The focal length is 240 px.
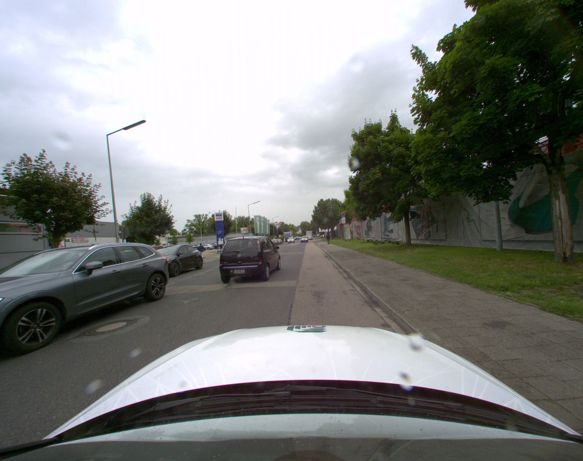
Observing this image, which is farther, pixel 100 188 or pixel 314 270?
pixel 100 188

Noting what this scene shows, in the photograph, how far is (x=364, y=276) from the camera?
775 centimetres

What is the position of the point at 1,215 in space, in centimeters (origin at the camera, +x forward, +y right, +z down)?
(1376, -1560, -79)

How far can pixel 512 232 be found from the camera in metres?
9.97

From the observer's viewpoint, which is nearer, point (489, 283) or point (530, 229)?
point (489, 283)

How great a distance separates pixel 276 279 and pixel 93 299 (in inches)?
196

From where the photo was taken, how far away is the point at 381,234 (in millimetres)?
25911

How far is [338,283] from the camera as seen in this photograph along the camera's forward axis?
7.54 meters

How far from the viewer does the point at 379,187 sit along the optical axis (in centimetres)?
1420

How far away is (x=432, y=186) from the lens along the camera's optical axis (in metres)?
7.64

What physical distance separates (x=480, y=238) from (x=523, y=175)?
377 centimetres

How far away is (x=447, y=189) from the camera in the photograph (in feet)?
24.3

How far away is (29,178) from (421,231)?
24039 millimetres

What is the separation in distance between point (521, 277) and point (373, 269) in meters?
4.36

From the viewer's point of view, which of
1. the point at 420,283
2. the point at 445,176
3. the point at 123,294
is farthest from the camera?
the point at 445,176

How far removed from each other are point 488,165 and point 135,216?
25.2 m

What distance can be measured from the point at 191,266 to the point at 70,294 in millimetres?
9775

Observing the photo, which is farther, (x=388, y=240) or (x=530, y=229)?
(x=388, y=240)

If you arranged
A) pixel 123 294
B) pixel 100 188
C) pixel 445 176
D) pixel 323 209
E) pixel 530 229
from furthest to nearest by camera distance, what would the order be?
pixel 323 209 → pixel 100 188 → pixel 530 229 → pixel 445 176 → pixel 123 294

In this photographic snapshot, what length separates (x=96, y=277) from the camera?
4991 millimetres

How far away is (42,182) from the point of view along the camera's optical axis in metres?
12.4

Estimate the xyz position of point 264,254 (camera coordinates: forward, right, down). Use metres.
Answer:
(8.10, -0.89, 0.80)

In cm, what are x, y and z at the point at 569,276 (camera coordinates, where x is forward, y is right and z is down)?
(483, 603, 99)
